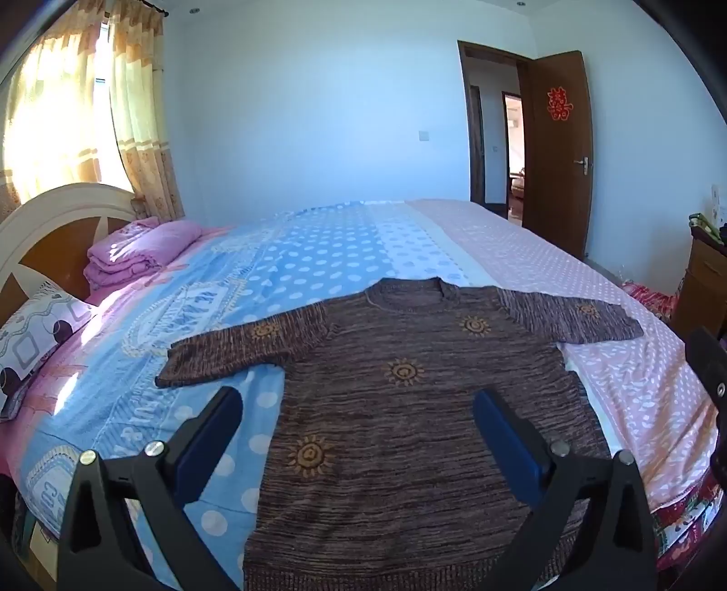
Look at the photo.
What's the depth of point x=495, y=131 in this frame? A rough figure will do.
~3.2 m
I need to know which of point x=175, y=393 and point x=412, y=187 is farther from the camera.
point x=412, y=187
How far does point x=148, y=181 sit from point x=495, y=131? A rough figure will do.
~4.4 m
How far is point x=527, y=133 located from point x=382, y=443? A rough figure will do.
~3.2 m
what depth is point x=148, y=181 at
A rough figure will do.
~1.2 m
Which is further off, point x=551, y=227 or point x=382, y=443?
point x=551, y=227
